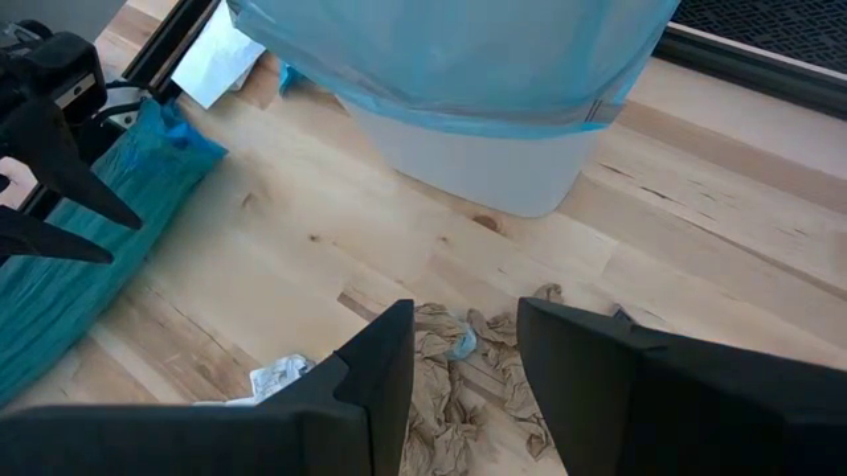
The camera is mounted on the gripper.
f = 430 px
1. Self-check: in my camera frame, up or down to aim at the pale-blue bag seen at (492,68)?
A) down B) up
B
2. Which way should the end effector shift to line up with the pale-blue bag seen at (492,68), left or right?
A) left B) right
B
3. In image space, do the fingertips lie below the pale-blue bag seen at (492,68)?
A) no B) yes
B
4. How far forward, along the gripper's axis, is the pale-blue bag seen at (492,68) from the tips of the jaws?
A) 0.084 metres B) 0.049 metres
A
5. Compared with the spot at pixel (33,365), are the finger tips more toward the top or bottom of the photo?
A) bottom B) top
B
